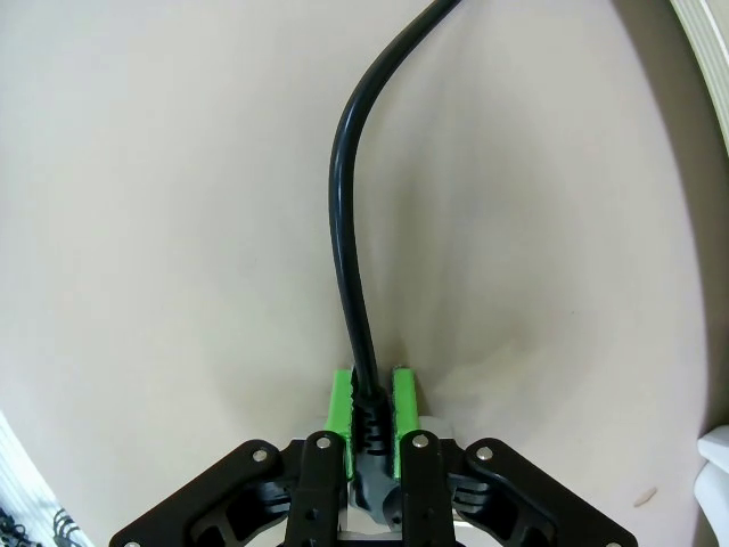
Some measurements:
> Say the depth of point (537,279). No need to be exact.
6 in
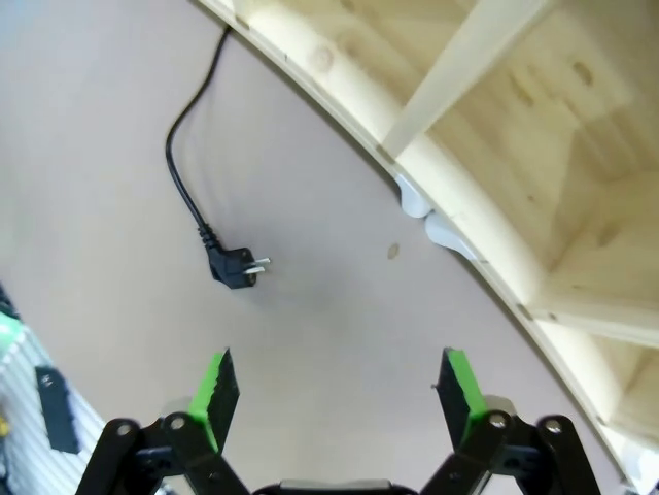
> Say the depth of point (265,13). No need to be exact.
11 in
